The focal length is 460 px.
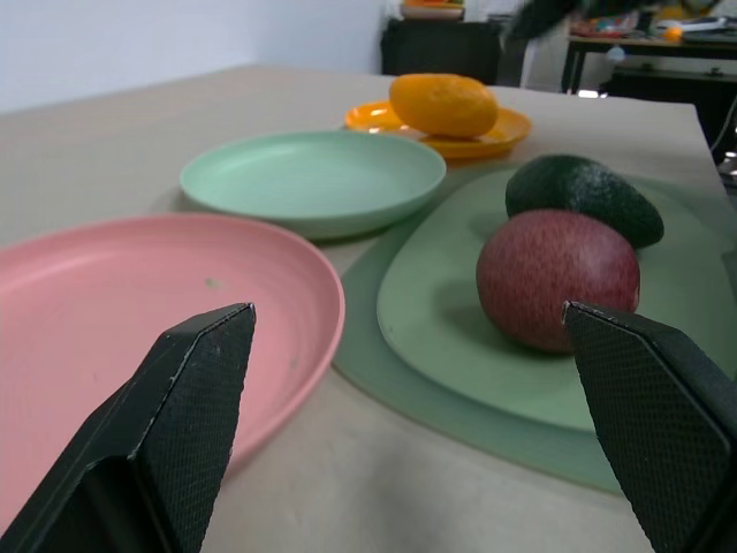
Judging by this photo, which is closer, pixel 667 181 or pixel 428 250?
pixel 428 250

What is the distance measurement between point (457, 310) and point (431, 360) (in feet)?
0.121

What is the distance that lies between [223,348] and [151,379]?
19 millimetres

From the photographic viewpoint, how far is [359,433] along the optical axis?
0.165 meters

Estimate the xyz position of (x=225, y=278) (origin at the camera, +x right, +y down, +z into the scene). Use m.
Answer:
(-0.075, 0.000, 0.239)

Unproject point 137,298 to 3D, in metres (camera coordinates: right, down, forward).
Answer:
(-0.115, 0.010, 0.226)

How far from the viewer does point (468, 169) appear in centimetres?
38.8

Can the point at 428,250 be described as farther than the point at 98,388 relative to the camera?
Yes

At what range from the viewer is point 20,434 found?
0.157 m

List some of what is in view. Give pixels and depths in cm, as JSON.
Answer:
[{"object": "yellow oval fruit", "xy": [443, 104], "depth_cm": 42.7}]

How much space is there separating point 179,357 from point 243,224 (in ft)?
0.642

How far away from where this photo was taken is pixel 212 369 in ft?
0.255

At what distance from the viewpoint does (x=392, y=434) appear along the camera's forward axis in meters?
0.164

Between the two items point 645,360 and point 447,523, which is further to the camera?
point 447,523

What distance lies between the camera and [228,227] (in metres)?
0.259

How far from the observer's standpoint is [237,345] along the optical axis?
0.092 metres

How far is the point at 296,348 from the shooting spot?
0.191 metres

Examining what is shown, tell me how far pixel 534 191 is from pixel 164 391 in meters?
0.231
